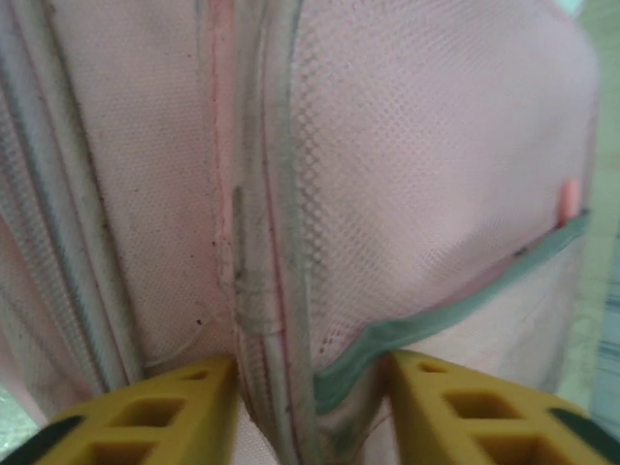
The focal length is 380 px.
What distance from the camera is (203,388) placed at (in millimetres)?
73

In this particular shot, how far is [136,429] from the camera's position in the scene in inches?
2.38

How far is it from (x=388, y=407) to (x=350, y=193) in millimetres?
52

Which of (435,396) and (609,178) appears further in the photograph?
(609,178)

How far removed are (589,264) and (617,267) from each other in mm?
128

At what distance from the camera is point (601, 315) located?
54.2 cm

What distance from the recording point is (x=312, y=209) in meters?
0.082

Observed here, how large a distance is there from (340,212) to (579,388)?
601 millimetres

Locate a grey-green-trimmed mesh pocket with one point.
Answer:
[427, 175]

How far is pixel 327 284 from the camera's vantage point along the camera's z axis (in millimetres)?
87

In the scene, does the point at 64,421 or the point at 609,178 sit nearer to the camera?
the point at 64,421

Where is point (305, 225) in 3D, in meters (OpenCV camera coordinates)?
(-0.001, -0.001, 0.082)

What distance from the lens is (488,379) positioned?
74 millimetres

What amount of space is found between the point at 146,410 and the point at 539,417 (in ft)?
0.226

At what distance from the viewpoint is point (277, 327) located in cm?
8.2

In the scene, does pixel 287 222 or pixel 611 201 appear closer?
pixel 287 222

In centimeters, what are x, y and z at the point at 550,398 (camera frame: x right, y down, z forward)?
(4.3, 2.9, 6.7)

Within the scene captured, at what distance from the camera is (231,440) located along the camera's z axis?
79 mm
